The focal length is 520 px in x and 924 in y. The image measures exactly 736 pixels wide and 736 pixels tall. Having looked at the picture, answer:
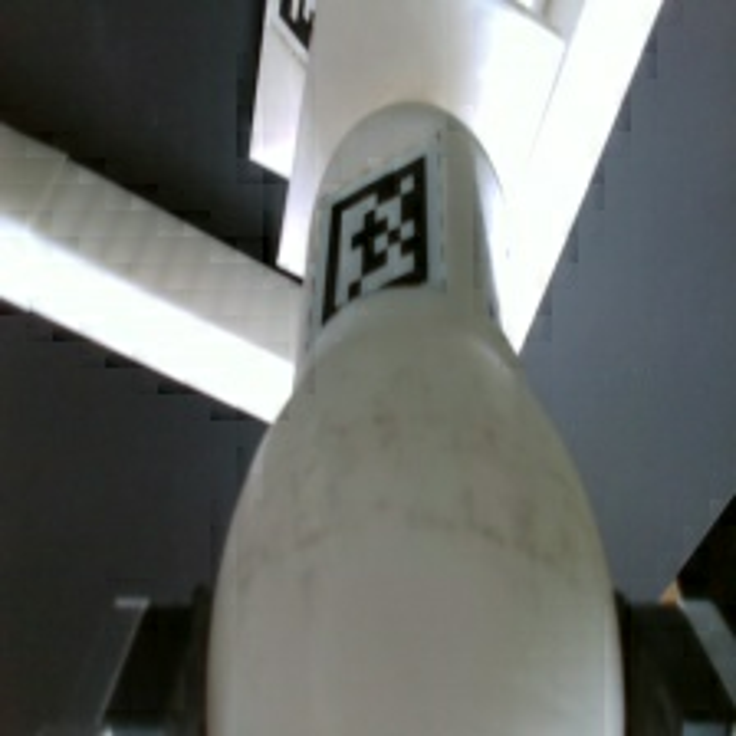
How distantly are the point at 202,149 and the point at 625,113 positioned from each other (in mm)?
158

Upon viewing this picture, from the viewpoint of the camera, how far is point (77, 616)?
30.5cm

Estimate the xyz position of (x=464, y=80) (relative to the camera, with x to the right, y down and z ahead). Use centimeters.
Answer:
(2.2, -3.7, 12.3)

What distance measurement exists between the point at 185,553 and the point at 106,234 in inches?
5.05

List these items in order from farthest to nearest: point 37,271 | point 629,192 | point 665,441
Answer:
point 665,441 → point 629,192 → point 37,271

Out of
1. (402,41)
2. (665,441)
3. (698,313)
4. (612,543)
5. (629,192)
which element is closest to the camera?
(402,41)

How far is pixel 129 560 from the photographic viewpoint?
286mm

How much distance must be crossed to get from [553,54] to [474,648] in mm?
89

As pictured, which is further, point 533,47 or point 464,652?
point 533,47

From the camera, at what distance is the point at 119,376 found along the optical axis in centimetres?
23.8

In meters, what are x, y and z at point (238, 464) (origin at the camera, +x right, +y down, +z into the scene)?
(-0.068, 0.029, 0.259)

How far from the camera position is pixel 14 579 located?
29.3 centimetres

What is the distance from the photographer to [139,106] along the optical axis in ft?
0.628

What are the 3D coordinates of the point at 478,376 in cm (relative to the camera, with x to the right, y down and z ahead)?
(1.5, 0.1, 7.6)

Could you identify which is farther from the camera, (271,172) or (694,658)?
(271,172)

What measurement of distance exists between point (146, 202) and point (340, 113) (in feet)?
0.368

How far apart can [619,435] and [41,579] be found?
1.025 ft

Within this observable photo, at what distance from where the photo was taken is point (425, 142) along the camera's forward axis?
11.0cm

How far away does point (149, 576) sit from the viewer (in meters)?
0.291

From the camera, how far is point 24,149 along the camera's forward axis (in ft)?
0.629

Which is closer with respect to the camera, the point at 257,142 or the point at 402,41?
the point at 402,41

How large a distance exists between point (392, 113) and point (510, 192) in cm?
3.4

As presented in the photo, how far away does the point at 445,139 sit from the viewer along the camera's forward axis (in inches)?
4.36
